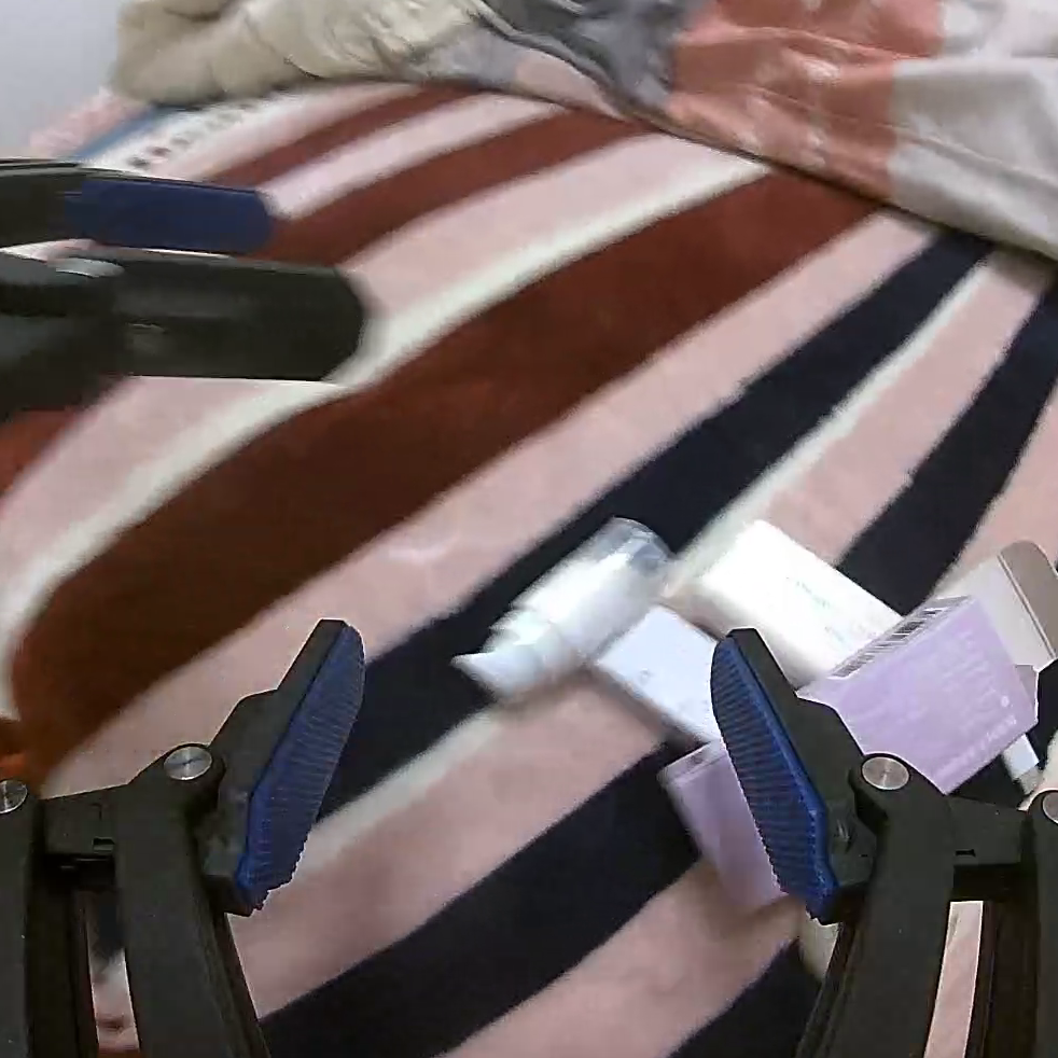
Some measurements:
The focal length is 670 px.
Measured across, the bottle comes to 0.028 meters.
In the real scene, the bottle at column 574, row 607 and the little box at column 930, row 704 are separated by 0.096 meters, point to point.
Depth-wise, of the little box and the bottle, the nearer is the little box.
